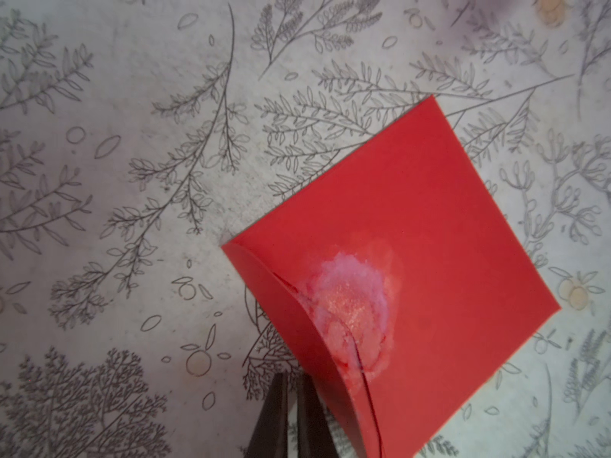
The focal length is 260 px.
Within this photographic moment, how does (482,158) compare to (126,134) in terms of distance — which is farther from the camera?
(482,158)

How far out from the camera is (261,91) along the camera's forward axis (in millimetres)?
103

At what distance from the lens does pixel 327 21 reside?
11.0 cm

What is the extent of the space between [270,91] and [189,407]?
0.385 ft

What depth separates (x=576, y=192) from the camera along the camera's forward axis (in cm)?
12.5

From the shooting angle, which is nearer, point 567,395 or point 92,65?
point 92,65

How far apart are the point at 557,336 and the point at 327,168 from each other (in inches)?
5.03

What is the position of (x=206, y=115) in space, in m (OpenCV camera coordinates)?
(-0.038, -0.041, 0.099)

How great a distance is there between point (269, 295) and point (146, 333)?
0.150 ft

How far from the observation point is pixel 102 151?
9.2 centimetres

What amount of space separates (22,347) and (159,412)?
5.1 centimetres

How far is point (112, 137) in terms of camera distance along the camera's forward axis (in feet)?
0.305

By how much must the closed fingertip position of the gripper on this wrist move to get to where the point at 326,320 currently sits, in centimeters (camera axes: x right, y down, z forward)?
(1.0, -2.0, 0.7)

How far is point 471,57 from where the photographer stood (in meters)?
0.120

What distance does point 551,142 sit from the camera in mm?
125

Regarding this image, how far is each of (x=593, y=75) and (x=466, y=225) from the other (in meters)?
0.100

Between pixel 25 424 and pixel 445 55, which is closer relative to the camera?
pixel 25 424

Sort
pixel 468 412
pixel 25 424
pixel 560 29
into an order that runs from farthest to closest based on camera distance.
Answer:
pixel 560 29 > pixel 468 412 > pixel 25 424

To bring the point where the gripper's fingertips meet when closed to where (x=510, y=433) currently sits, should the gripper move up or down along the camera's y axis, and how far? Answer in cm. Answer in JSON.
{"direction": "down", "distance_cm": 3.1}

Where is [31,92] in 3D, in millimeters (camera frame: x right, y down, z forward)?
(-97, -46, 90)

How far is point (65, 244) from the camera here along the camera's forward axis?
88 mm

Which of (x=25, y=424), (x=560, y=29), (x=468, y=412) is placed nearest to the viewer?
(x=25, y=424)

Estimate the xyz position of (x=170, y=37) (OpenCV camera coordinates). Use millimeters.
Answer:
(-52, -68, 99)

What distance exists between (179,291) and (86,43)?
0.091m

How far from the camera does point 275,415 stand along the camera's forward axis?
71 mm

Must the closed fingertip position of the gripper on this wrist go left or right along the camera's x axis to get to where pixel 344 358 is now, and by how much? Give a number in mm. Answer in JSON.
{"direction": "right", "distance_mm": 17}

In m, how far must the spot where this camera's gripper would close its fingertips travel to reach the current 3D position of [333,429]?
0.026
